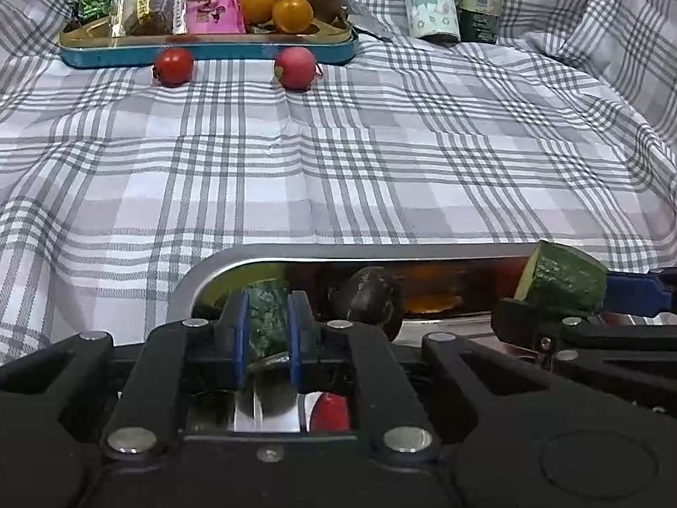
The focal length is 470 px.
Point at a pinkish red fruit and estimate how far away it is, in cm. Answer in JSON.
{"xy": [296, 68], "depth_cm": 38.6}
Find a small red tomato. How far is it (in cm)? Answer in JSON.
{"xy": [173, 66], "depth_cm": 38.7}
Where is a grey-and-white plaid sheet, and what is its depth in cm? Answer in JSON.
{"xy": [330, 173], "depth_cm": 30.7}
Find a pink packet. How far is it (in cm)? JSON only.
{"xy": [214, 14], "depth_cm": 43.7}
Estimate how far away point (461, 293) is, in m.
0.238
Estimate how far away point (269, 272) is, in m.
0.226
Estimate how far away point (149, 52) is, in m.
0.417
